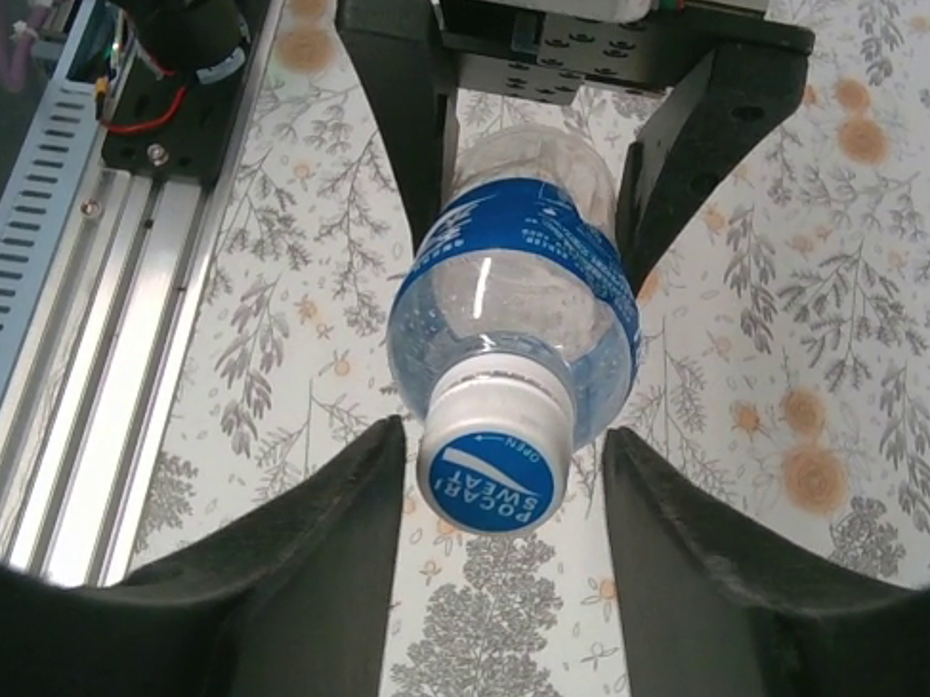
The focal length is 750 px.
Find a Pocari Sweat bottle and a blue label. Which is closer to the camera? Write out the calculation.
Pocari Sweat bottle: pixel (514, 319), depth ~ 16.7 cm
Blue label: pixel (489, 478), depth ~ 14.3 cm
Comparison: 14.3 < 16.7
Answer: blue label
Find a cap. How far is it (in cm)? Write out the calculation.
Pixel: (501, 415)
Edge pixels: (481, 531), (513, 356)
Apparent span = sqrt((513 - 481)**2 + (531 - 356)**2) = 178 px
True span ~ 3.5 cm
Depth = focal length * true span / apparent span = 750 * 3.5 / 178 = 14.7 cm
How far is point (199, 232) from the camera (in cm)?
46.0
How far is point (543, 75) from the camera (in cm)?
21.8
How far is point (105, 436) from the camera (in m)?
0.41
